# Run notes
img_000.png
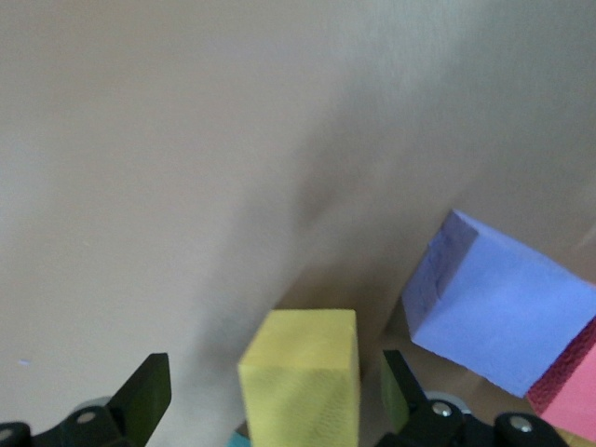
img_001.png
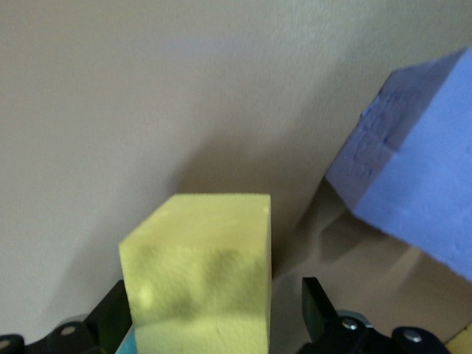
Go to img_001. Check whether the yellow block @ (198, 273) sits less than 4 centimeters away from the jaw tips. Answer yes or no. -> No
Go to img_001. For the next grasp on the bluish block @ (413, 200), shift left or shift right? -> Right
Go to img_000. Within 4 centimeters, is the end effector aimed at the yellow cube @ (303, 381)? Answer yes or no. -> Yes
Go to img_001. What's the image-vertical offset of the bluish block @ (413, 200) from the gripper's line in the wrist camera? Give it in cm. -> 6.0 centimeters up
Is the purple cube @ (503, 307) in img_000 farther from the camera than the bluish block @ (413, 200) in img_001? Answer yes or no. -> Yes
